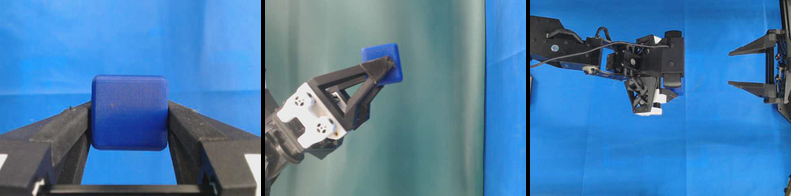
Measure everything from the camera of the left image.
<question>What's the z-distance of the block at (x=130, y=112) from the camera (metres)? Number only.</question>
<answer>0.144</answer>
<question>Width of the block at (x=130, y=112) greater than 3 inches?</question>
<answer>No</answer>
